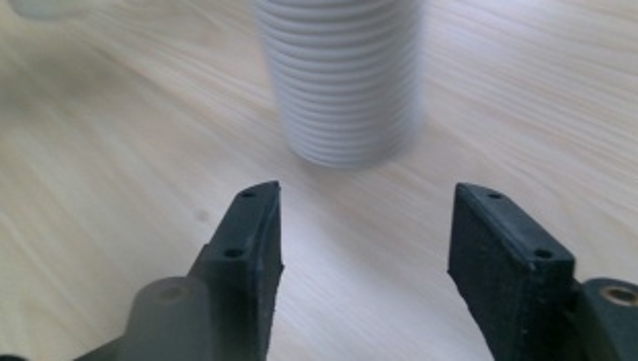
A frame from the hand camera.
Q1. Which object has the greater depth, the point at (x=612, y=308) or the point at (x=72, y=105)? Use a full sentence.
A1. Looking at the point at (x=612, y=308) and the point at (x=72, y=105), the one further back is the point at (x=72, y=105).

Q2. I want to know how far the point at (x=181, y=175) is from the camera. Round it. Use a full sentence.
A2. The point at (x=181, y=175) sits 0.23 m from the camera.

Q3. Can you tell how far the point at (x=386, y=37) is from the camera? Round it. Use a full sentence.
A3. The distance from the camera to the point at (x=386, y=37) is 0.16 m.

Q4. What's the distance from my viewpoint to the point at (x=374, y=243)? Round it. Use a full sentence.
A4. The z-distance from the camera to the point at (x=374, y=243) is 0.19 m.

